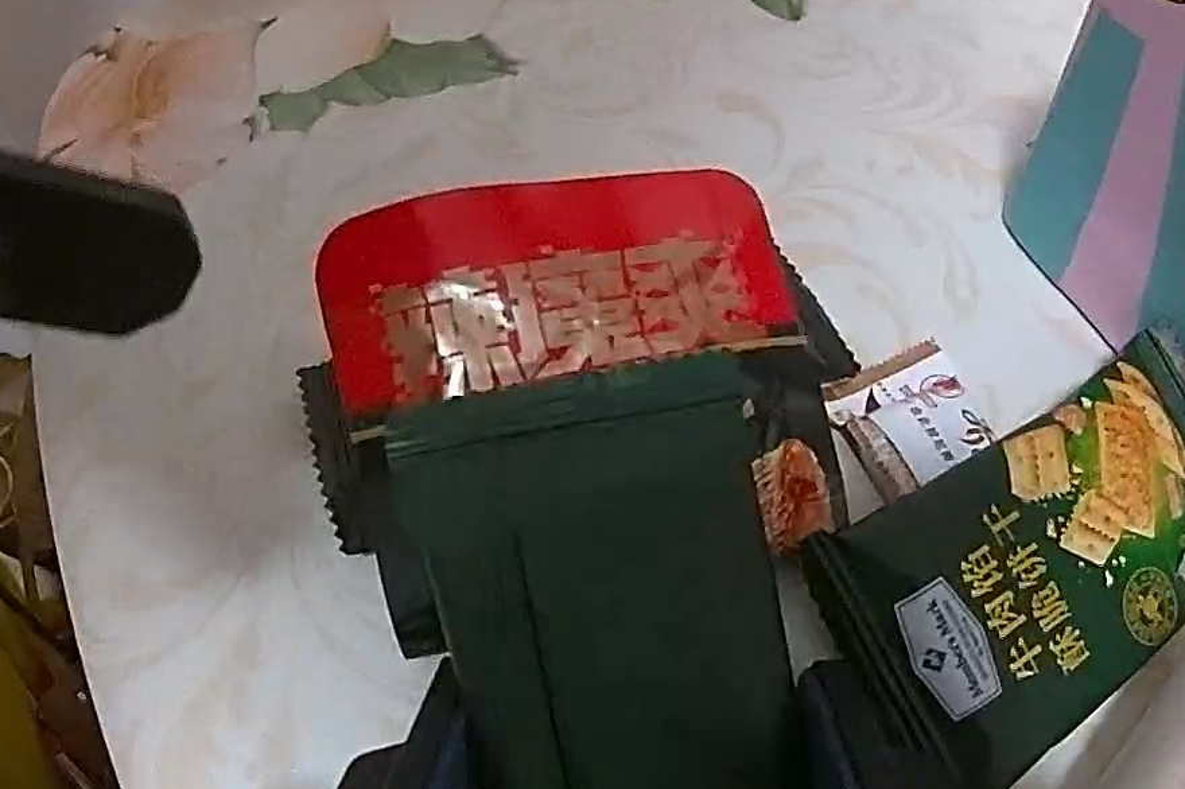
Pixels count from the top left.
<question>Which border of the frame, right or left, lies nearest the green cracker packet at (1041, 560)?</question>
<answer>right</answer>
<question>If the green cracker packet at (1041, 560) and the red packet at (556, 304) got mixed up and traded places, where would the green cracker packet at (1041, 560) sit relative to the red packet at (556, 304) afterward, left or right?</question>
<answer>left</answer>
